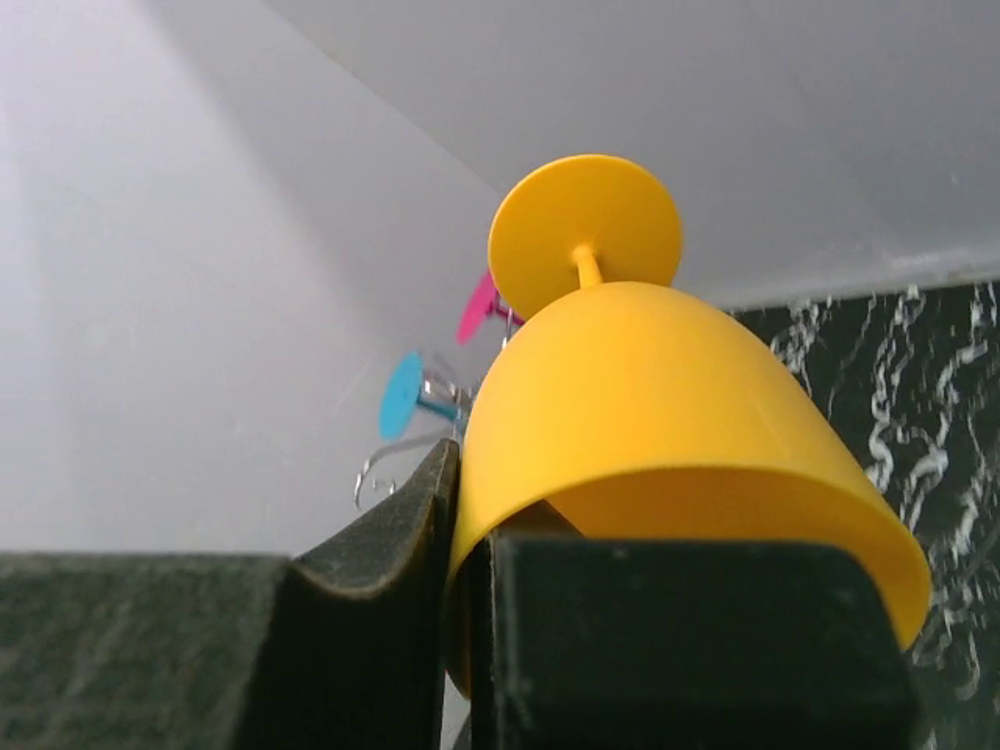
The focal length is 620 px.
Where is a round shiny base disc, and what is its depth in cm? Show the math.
Location: (400, 397)
Endpoints: (387, 440), (415, 354)
Size in pixels = sqrt((415 - 387)^2 + (440 - 354)^2) = 90 px
True size: about 7.3 cm
Distance from the camera = focal length * true size / size in pixels = 620 * 7.3 / 90 = 50.3 cm
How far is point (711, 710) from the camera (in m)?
0.03
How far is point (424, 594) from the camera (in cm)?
7.8
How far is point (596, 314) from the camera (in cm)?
14.2
